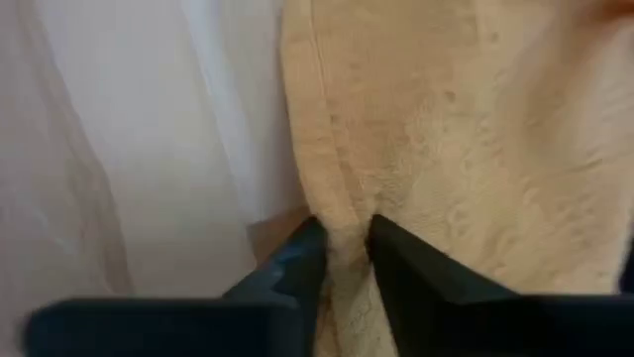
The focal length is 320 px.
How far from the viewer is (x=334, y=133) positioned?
0.371 ft

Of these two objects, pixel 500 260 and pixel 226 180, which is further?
pixel 500 260

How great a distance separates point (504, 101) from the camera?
0.453 feet

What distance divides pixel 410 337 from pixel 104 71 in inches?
4.35

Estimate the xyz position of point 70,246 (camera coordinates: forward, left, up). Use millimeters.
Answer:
(87, 67, -19)

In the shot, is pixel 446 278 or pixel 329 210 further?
pixel 329 210

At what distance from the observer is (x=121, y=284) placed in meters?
0.093

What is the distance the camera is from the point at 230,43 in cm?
11.3

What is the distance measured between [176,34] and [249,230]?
0.069 metres

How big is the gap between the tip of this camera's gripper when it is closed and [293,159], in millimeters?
33

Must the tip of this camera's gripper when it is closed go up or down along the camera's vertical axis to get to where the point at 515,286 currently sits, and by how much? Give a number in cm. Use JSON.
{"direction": "down", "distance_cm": 2.8}

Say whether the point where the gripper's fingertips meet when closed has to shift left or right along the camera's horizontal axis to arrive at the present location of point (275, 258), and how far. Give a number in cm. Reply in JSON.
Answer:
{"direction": "left", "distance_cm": 2.0}

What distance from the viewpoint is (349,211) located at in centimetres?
10.6

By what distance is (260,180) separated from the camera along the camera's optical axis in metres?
0.116

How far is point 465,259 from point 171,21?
138 mm

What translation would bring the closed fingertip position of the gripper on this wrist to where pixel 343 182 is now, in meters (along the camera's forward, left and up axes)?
(0.000, 0.001, 0.017)

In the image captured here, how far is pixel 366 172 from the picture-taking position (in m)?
0.113

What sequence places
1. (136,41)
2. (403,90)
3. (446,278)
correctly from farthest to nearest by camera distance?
1. (403,90)
2. (136,41)
3. (446,278)

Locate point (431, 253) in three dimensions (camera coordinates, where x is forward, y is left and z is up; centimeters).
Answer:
(7.7, -2.8, -1.8)

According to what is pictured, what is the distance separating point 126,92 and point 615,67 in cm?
20.8

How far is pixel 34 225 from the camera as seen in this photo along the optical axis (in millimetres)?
85

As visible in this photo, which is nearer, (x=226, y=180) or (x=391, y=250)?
(x=391, y=250)

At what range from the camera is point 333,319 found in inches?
4.14

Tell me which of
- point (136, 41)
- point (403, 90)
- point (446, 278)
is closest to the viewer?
point (446, 278)

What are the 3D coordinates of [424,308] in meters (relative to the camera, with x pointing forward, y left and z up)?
(0.067, -0.023, -0.028)

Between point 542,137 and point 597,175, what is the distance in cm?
3.4

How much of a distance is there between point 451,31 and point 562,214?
97 mm
